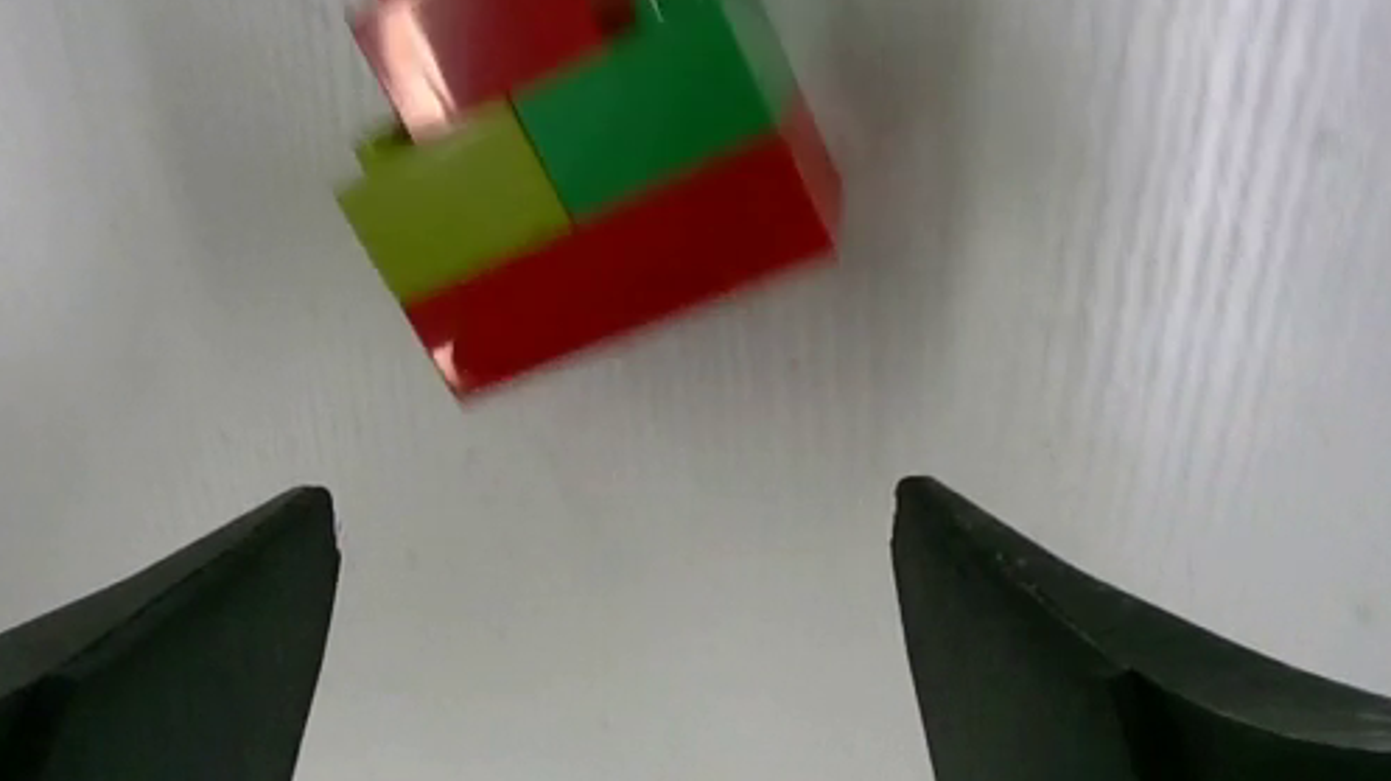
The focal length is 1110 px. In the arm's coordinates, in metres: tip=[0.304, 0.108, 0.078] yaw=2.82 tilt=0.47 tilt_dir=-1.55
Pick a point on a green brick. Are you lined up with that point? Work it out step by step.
Green brick: pixel (698, 79)
Where the gripper would land: (675, 343)
Error right in the picture ≈ 0.009 m
Error up in the picture ≈ 0.053 m
Picture right, in the arm's axes = (cos(yaw), sin(yaw)) = (cos(2.82), sin(2.82)) = (-0.949, 0.316)
Picture up, in the arm's axes = (-sin(yaw), cos(yaw)) = (-0.316, -0.949)
Move = error right × picture right + error up × picture up = 0.009 × (-0.949, 0.316) + 0.053 × (-0.316, -0.949) = (-0.025, -0.047) m
Goal = tip + move = (0.304, 0.108) + (-0.025, -0.047) = (0.279, 0.061) m
Length of the move = √((-0.025)² + (-0.047)²) = 0.053 m
Lined up (within 0.02 m)? 0.053 ≥ 0.02, so no
